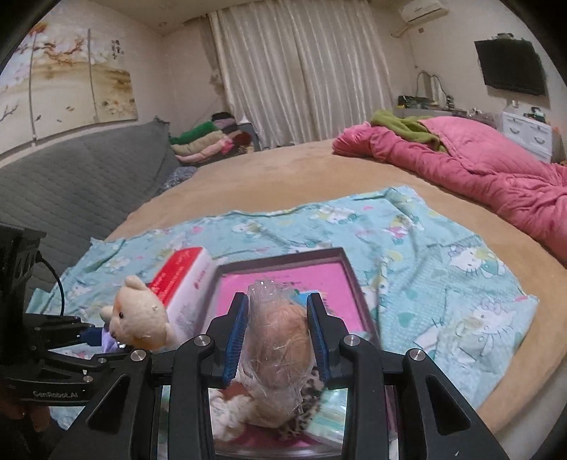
deeper object, the spot at pixel (170, 83) vs the spot at pixel (144, 220)	The spot at pixel (170, 83)
distance from camera to the spot at pixel (386, 173)	72.2 centimetres
direct distance the spot at pixel (287, 166)–the spot at pixel (144, 220)	72.7 centimetres
deeper object, the spot at pixel (135, 130) vs the spot at pixel (287, 166)	The spot at pixel (135, 130)
the spot at pixel (386, 173) distance from the spot at pixel (170, 83)	294.3 centimetres
sensor-to-spot at pixel (158, 242) distance	62.0 centimetres
the spot at pixel (386, 152) depth (from camera)	78.6 centimetres
